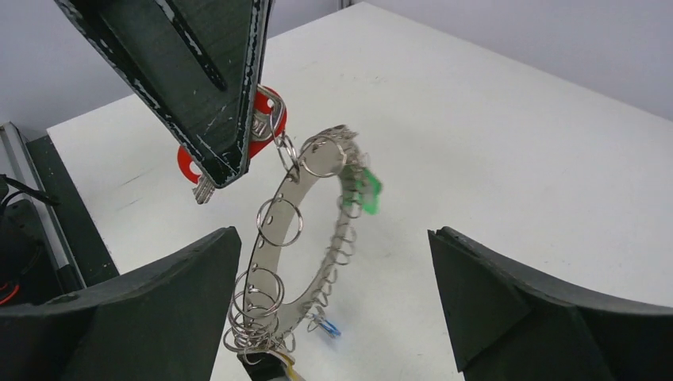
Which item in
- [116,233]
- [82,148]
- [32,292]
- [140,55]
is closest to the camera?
[140,55]

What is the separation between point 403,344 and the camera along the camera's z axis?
31.0 cm

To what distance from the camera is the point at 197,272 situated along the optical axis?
10.5 cm

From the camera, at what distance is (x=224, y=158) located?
0.123m

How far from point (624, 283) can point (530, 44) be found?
435 mm

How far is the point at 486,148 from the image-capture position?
1.557 feet

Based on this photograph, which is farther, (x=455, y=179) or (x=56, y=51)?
(x=56, y=51)

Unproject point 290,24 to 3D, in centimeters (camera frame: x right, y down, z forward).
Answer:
(-10.6, -38.1, 76.7)

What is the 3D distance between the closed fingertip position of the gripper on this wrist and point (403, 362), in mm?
209

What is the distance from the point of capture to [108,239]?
39.7cm

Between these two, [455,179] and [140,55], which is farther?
[455,179]

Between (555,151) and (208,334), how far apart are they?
1.659ft

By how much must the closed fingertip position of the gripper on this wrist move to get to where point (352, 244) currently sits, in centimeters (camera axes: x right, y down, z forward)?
(1.8, 3.8, 22.7)

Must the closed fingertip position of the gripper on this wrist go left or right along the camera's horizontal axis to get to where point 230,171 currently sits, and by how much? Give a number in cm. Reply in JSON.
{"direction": "left", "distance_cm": 3.8}

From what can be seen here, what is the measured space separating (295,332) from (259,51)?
0.894 feet

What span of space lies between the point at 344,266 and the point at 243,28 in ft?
0.940

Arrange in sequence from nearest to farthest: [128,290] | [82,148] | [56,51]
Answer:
[128,290], [82,148], [56,51]

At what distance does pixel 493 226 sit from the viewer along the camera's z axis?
39.1 cm

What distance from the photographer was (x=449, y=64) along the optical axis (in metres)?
0.622

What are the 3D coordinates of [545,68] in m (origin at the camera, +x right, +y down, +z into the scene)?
(0.366, -0.219, 0.597)

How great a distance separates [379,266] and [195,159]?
0.901 ft

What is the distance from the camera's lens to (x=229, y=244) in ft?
0.447

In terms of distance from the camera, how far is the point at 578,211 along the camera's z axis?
1.315 ft

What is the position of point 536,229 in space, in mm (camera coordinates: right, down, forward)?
(227, 41, 386)

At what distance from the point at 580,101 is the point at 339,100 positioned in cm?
38.4

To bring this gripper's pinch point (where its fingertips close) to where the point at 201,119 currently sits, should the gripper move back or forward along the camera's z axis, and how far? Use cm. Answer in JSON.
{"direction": "back", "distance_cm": 3.2}

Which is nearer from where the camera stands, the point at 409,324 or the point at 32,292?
the point at 409,324
